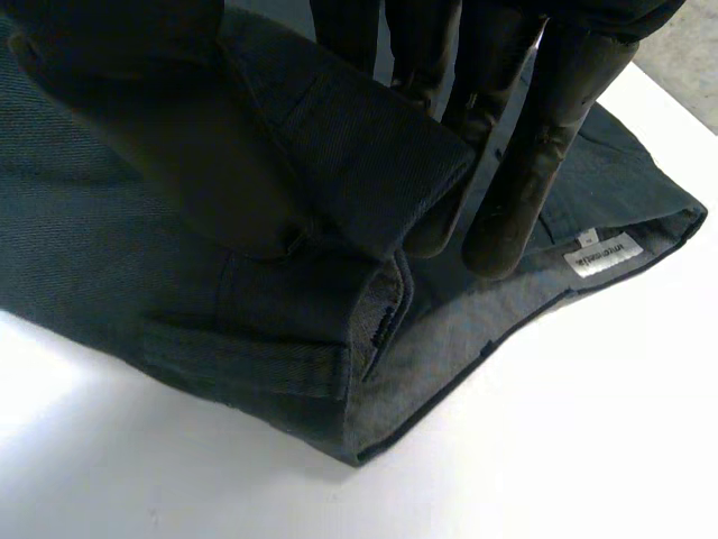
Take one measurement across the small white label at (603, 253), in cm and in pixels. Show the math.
Physical size ≈ 1.7 cm
Opposite edges: (599, 242), (609, 267)
Apparent size = √((609 − 599)² + (267 − 242)²) = 27 px
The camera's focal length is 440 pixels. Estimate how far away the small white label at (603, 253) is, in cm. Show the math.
Distance = focal length × physical size ÷ apparent size = 440 × 1.7 ÷ 27 = 27.7 cm
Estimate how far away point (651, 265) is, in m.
0.29
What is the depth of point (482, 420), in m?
0.18
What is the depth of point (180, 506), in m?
0.12
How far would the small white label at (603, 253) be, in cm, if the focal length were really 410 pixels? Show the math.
Distance = focal length × physical size ÷ apparent size = 410 × 1.7 ÷ 27 = 25.8 cm
